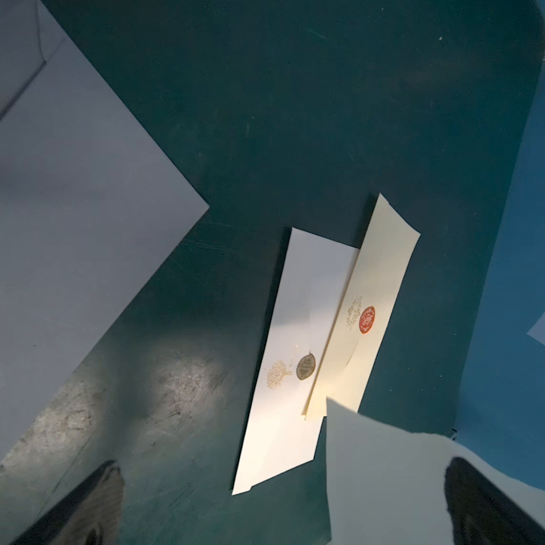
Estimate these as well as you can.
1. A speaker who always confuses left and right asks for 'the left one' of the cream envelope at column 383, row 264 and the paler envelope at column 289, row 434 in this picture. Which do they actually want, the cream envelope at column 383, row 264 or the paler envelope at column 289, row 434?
the cream envelope
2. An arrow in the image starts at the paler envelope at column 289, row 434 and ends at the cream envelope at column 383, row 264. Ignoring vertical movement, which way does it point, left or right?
right
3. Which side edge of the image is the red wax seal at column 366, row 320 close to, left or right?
right
